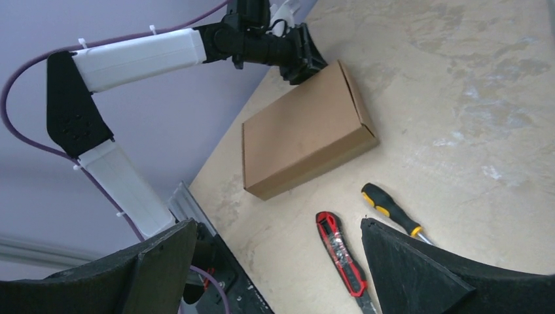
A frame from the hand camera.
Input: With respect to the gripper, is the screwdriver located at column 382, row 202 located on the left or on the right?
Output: right
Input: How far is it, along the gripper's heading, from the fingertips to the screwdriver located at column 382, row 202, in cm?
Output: 15.4
